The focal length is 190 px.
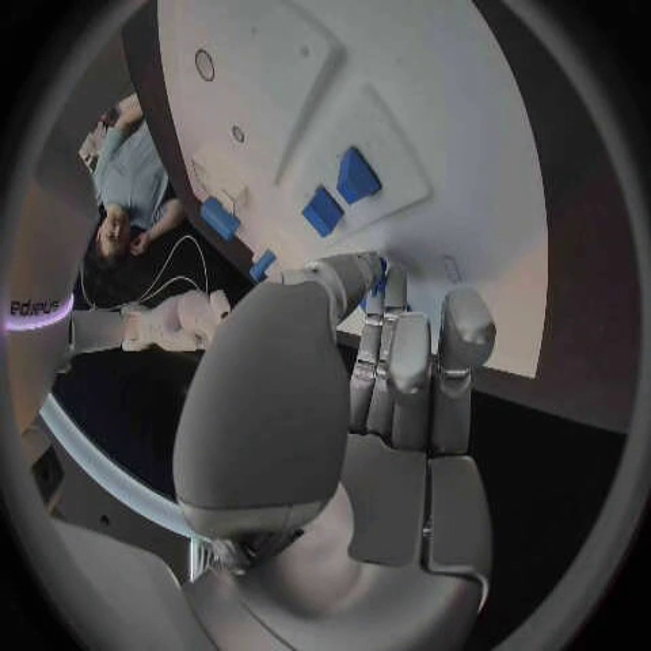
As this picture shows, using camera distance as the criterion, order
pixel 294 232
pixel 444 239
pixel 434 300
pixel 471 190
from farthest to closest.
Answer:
pixel 294 232 → pixel 434 300 → pixel 444 239 → pixel 471 190

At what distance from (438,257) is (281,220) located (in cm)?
15.8

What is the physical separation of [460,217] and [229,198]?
208 millimetres

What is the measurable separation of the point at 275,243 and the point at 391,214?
18.0cm

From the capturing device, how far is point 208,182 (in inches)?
6.51

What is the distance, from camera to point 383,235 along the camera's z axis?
12.4 cm

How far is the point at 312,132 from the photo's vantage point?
83mm

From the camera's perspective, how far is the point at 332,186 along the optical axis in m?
0.104

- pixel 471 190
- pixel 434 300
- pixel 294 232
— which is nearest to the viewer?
pixel 471 190

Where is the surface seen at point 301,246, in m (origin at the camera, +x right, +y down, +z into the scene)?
(-0.031, -0.074, 0.206)

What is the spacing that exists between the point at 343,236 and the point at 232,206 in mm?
139

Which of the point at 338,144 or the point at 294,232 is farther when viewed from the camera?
the point at 294,232

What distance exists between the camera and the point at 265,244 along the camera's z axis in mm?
272

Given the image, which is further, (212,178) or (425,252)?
(212,178)

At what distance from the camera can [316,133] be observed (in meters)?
0.082

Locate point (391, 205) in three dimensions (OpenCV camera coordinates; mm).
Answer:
(35, -54, 91)

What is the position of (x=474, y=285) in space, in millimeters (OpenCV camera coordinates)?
(99, -22, 102)

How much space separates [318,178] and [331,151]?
0.077 ft

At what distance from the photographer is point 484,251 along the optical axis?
8.0 cm

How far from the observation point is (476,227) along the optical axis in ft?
0.243

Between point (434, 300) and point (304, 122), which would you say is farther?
point (434, 300)

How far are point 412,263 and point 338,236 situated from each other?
6.1 centimetres

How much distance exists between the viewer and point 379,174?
0.263 feet
